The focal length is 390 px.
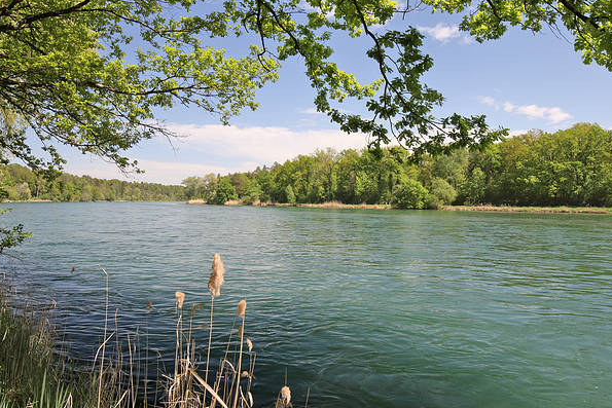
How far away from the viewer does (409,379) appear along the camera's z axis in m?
6.02

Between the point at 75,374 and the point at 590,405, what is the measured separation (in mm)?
7193

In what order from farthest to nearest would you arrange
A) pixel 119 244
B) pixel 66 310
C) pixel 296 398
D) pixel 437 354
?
1. pixel 119 244
2. pixel 66 310
3. pixel 437 354
4. pixel 296 398

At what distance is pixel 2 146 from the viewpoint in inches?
307

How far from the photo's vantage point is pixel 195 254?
18.3 metres

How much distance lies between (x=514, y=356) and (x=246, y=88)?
27.0 ft

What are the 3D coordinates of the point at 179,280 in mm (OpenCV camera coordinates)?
(-4053, 2441, 12630)

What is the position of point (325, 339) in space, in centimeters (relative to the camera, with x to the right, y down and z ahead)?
(38, 264, 762)

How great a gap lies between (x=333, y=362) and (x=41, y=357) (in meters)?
4.13

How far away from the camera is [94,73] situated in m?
7.64

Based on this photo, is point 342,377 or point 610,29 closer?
point 610,29

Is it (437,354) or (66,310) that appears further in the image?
(66,310)

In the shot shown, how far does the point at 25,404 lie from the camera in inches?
142

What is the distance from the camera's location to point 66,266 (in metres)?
14.4

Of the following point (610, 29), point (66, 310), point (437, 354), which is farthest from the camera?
point (66, 310)

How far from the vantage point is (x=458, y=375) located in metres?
6.20

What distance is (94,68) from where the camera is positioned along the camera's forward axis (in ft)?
24.7

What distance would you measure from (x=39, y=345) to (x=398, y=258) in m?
14.3

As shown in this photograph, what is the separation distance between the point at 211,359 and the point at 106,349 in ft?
5.88

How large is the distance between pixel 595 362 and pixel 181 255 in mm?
15425

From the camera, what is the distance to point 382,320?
889 cm

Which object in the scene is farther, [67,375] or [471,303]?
[471,303]

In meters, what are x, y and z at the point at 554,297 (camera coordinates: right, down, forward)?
(7.01, 2.64, 10.91)
